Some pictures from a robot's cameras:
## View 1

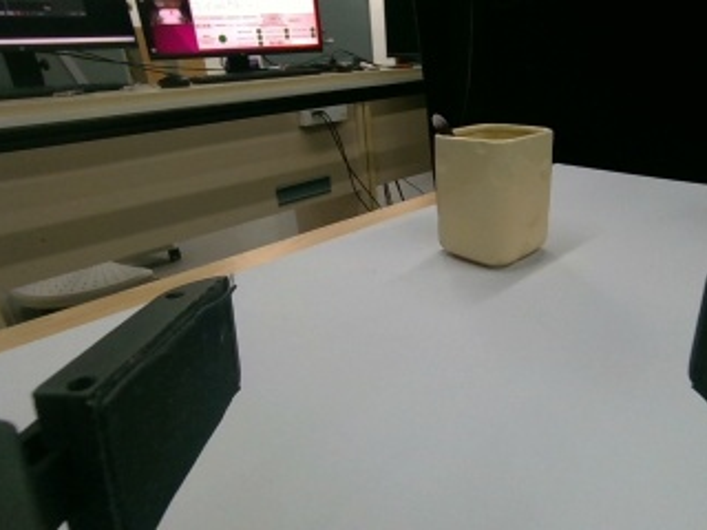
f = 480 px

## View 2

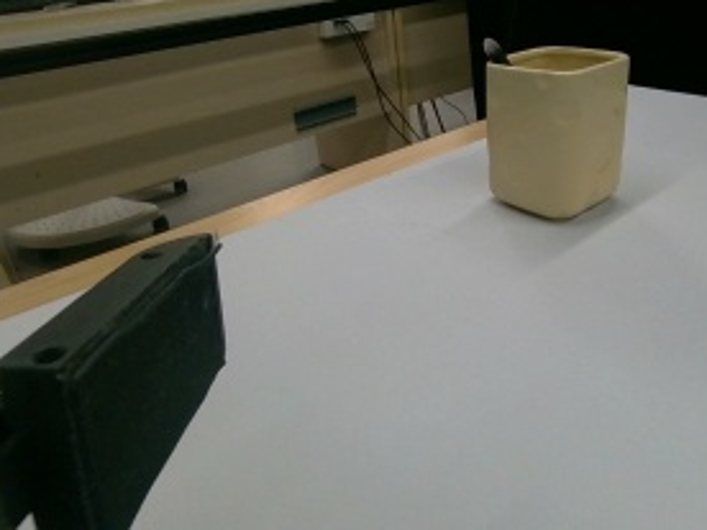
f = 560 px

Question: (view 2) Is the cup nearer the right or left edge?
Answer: right

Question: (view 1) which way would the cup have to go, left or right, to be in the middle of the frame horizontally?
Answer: left

